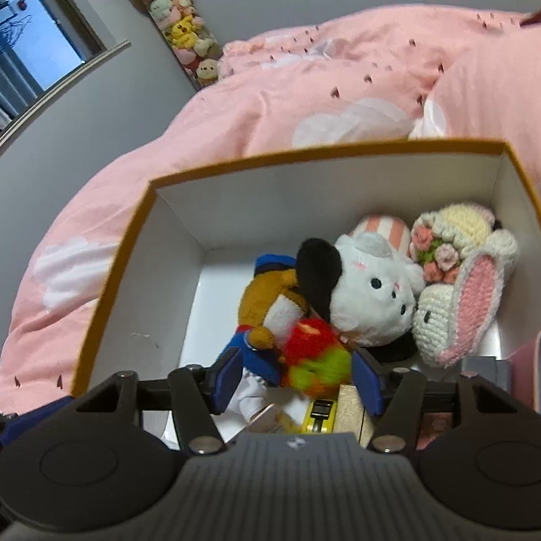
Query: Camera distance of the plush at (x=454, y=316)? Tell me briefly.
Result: About 17.4 centimetres.
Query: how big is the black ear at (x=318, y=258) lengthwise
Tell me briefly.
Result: Roughly 4.2 centimetres.
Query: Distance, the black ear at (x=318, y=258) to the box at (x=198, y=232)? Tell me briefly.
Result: Somewhere around 17.4 centimetres.
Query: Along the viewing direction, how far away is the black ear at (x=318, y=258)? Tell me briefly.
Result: Around 19.7 centimetres.
